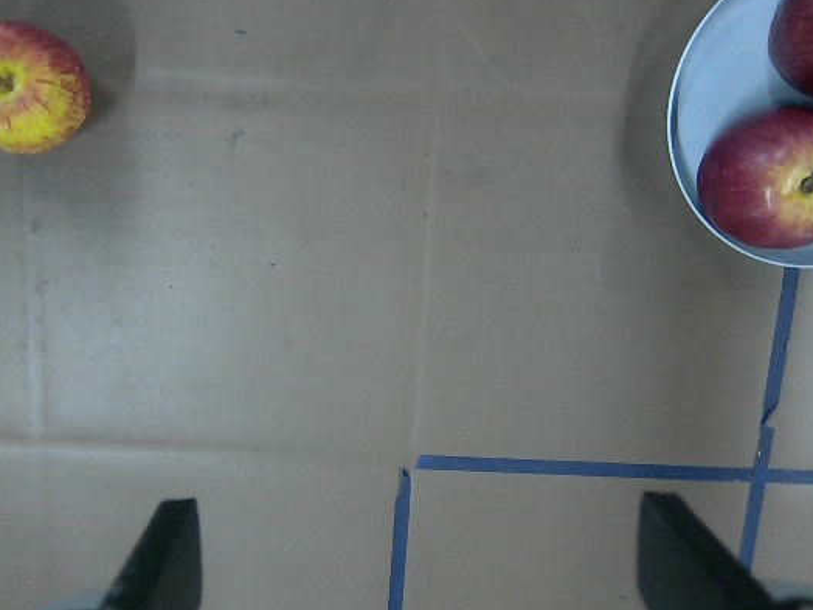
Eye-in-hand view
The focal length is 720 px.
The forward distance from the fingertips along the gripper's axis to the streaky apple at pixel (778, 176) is 9.0 inches.
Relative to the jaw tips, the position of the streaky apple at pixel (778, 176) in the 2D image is higher.
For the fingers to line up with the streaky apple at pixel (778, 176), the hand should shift 8.0 inches to the right.
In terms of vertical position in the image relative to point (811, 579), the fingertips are further up.
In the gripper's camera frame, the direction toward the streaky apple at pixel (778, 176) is up.
